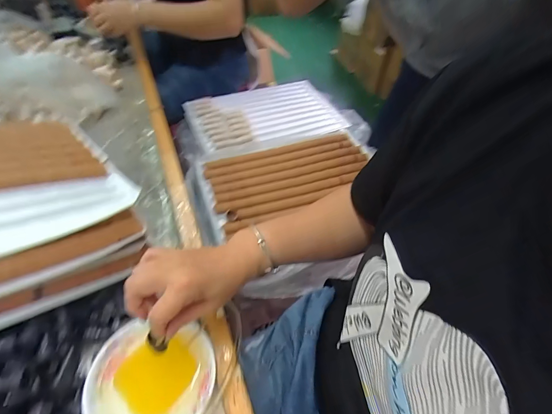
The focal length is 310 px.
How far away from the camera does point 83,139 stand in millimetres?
506

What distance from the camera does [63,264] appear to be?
343 millimetres

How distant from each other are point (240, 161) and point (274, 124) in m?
0.255

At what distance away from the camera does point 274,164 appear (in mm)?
786

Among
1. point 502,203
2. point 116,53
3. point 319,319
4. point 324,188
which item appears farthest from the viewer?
point 116,53

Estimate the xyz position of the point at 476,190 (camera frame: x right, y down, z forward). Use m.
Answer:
(0.125, -0.010, 0.194)

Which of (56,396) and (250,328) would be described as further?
(250,328)

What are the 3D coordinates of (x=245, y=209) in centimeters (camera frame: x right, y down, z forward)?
(-6.8, 0.5, 67.8)

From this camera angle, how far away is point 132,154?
2.064 ft

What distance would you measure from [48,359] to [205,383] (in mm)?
177

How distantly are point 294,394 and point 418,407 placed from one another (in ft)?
0.717

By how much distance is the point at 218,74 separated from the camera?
1.094 meters

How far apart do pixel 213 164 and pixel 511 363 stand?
696mm

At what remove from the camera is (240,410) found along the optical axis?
327mm

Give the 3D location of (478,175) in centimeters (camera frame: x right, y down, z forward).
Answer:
(12.7, -1.9, 19.5)

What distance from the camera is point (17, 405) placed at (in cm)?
30.1

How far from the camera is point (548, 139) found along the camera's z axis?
164 mm

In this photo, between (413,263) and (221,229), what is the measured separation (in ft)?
1.527

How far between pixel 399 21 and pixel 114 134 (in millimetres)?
591

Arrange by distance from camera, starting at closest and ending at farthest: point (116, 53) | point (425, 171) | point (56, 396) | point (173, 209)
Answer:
point (425, 171) → point (56, 396) → point (173, 209) → point (116, 53)

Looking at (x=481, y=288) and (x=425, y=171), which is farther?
(x=425, y=171)

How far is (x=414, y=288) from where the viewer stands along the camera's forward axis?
231 millimetres

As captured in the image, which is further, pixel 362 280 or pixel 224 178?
pixel 224 178
